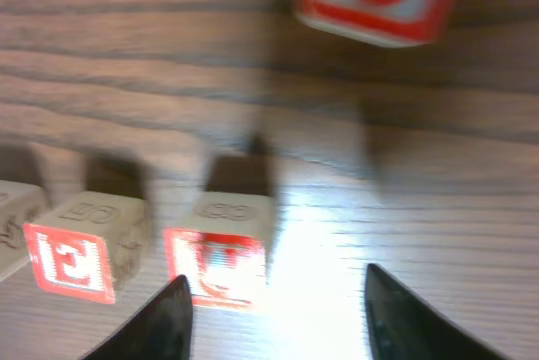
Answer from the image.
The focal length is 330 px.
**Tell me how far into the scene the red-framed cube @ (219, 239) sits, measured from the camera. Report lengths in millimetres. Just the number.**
101

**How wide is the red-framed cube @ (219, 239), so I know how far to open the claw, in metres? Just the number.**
0.03

